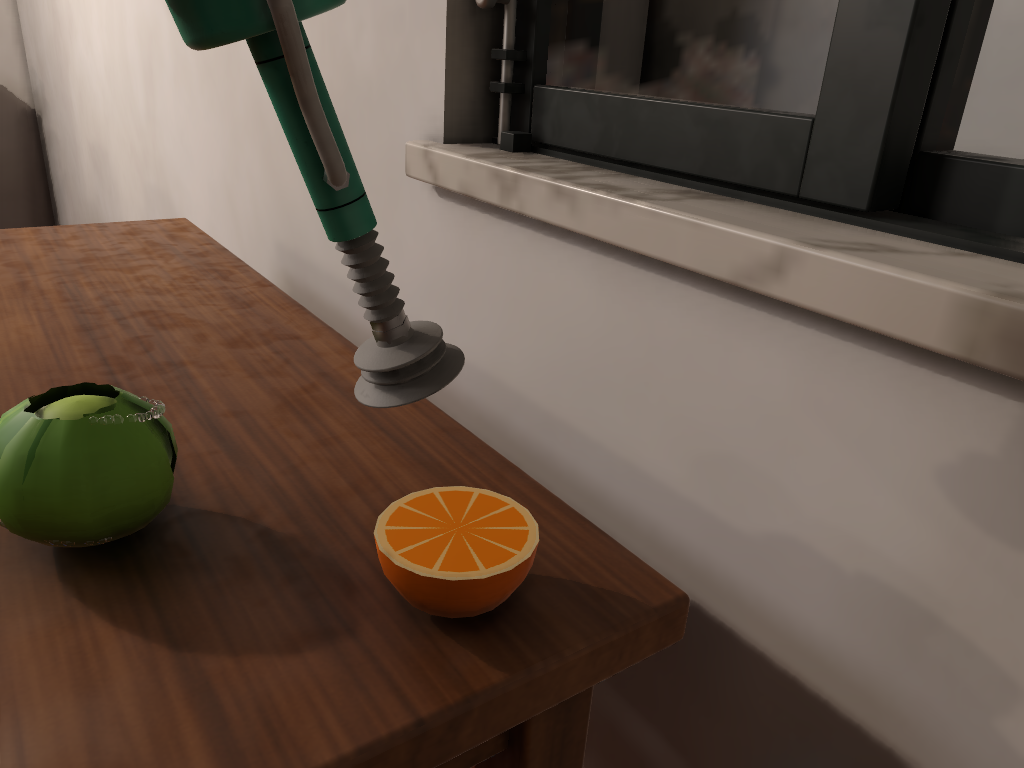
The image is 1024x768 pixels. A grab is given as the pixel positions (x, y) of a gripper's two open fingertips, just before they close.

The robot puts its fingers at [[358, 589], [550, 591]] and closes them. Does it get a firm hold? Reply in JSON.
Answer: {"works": true}

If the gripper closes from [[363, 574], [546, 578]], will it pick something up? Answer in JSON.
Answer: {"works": true}

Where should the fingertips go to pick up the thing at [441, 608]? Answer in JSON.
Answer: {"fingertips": [[354, 576], [555, 581]]}

